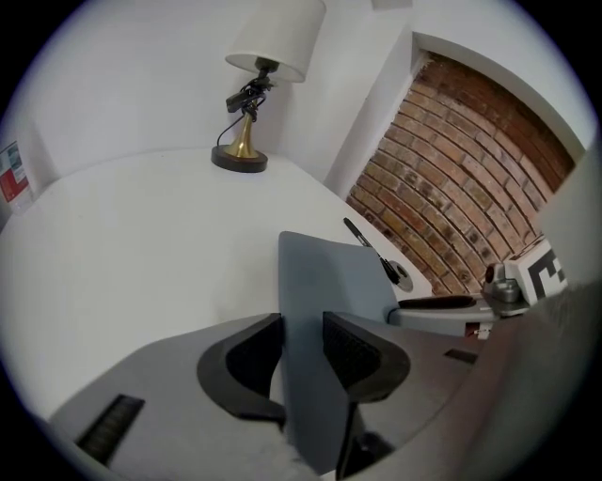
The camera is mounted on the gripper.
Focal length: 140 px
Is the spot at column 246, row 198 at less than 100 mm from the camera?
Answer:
nope
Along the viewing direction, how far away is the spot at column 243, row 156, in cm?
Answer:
approximately 26.7 cm
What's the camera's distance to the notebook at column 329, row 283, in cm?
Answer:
approximately 14.4 cm
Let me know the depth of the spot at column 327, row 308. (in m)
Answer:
approximately 0.129 m
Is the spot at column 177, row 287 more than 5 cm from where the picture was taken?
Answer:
yep
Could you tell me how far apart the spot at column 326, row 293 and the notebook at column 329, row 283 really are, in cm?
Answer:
approximately 1.2 cm
